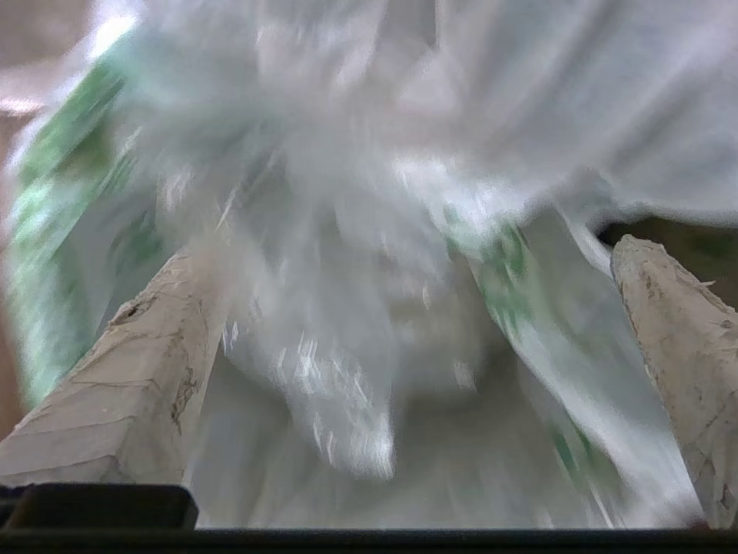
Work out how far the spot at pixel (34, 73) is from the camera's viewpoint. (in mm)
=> ~421mm
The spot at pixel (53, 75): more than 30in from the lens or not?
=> Nope
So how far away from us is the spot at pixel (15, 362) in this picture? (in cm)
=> ~51.6cm
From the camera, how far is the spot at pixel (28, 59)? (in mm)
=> ~418mm
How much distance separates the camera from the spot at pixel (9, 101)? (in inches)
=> ~16.9in
